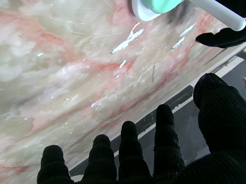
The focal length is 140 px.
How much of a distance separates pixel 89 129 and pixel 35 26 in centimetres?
28.6

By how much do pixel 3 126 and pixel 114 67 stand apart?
0.529 feet

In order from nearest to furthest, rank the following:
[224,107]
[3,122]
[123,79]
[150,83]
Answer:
[224,107] < [3,122] < [123,79] < [150,83]

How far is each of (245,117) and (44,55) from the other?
0.161m

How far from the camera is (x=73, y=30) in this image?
0.139m

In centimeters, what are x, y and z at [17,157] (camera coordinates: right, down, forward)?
(-18.5, 11.7, 26.0)

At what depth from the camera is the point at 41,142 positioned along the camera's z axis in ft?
0.875

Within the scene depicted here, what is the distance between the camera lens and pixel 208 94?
2.81 inches

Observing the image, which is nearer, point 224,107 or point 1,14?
point 224,107

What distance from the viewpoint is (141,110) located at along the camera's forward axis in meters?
0.549

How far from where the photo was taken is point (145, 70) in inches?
11.87

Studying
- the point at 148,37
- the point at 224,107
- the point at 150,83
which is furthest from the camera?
the point at 150,83

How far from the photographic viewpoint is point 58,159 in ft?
0.406

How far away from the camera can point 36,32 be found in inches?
4.77

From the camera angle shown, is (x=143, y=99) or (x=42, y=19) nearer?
(x=42, y=19)

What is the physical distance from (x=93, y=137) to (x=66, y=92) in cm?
26.9

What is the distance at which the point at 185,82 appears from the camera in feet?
1.957

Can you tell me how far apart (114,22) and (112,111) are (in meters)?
0.252

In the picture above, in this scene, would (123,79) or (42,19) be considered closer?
(42,19)

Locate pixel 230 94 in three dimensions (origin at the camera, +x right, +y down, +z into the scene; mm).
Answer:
(54, 1, 66)

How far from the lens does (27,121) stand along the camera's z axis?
0.201m

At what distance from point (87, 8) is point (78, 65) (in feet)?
0.220

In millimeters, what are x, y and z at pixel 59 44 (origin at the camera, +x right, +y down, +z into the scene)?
(-61, -47, 141)
